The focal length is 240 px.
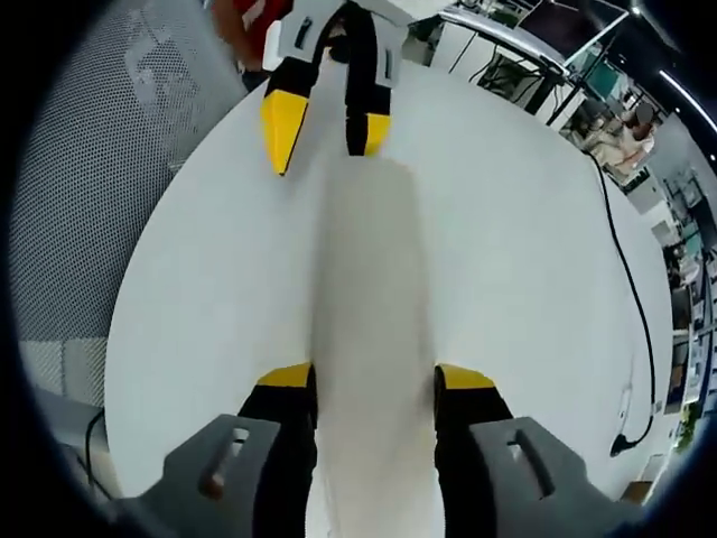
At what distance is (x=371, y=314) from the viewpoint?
129 mm

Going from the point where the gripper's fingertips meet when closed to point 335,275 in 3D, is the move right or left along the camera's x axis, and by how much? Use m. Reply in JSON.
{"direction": "left", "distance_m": 0.032}

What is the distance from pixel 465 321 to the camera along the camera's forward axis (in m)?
0.143

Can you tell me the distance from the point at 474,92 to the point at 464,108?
8.5cm

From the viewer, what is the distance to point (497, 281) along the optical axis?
6.19 inches

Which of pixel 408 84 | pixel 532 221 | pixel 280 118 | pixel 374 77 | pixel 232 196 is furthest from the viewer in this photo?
pixel 408 84

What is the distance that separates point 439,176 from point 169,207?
0.232 m

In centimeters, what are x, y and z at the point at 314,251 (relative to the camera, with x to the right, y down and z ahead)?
(-3.5, -0.6, 14.6)

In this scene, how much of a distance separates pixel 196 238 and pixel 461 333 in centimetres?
19.3

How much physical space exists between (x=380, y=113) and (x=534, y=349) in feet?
0.682

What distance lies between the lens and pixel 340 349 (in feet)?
0.391

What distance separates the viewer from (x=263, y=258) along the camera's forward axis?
0.139m

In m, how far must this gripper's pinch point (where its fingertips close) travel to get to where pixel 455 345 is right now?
0.043

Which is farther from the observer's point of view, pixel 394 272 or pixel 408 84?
pixel 408 84

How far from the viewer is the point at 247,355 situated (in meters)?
0.117

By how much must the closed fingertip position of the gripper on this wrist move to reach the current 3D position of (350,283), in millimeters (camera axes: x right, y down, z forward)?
(-23, -43, 12)

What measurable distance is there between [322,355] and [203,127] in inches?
10.12

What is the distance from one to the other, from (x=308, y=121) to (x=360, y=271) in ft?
0.514

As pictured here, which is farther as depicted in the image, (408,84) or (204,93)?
(408,84)

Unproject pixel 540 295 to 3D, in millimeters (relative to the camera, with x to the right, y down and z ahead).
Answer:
(141, 28, 160)

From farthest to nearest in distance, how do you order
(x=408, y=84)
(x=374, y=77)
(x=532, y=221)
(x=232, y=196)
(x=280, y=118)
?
(x=408, y=84), (x=532, y=221), (x=232, y=196), (x=374, y=77), (x=280, y=118)

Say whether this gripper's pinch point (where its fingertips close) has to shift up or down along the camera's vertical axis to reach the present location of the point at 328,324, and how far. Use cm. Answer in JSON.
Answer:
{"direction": "up", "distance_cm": 2.0}

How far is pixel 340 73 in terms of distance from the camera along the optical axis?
0.241m

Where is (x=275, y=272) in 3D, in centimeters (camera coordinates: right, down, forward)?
(-5.9, 0.7, 13.7)

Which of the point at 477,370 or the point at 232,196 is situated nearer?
the point at 477,370

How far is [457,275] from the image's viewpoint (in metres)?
0.154

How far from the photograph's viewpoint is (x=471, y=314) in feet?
0.477
